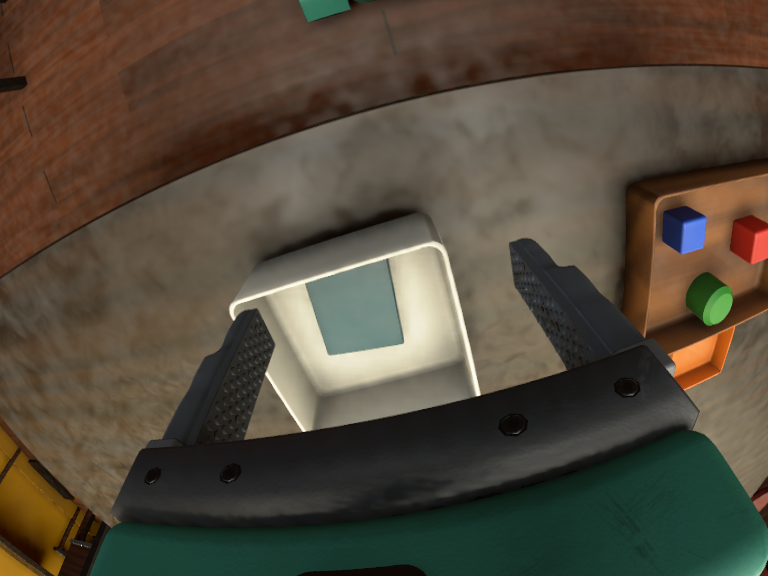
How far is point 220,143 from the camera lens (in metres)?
0.932

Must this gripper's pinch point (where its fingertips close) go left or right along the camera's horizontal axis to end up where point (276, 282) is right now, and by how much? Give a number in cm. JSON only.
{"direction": "left", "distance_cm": 6.6}

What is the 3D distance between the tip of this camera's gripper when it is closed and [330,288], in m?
0.127

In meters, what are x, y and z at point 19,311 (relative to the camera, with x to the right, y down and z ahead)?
(-0.411, 0.026, 0.295)

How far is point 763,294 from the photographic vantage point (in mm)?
287

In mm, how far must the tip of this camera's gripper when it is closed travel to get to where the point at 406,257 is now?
128

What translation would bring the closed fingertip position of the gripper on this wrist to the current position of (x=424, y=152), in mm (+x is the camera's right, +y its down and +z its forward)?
(27, -94, 93)

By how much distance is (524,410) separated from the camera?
0.058 m

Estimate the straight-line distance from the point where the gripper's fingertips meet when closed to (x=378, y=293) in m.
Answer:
0.124

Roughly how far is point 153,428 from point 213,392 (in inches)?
14.43

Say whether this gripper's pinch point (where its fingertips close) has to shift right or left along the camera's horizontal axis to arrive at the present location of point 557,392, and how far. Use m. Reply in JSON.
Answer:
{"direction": "right", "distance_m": 0.029}

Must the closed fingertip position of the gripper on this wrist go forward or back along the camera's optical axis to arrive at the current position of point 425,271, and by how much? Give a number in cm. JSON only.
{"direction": "forward", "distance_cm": 13.0}

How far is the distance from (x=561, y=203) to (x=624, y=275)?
9.9cm

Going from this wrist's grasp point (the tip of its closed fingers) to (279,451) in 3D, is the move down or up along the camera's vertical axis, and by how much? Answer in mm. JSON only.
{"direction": "down", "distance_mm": 26}

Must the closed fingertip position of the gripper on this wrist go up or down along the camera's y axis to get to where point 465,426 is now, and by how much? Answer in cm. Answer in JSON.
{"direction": "down", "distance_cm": 1.9}

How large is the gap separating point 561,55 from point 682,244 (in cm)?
87.0

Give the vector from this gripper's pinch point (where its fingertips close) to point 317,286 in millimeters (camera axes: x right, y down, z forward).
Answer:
(-48, -4, 120)

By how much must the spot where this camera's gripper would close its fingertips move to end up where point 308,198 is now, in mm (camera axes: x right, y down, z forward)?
(-53, -65, 106)

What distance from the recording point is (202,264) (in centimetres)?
27.9

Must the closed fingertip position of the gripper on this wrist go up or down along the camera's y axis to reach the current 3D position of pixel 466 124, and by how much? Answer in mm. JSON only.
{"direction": "up", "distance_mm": 112}
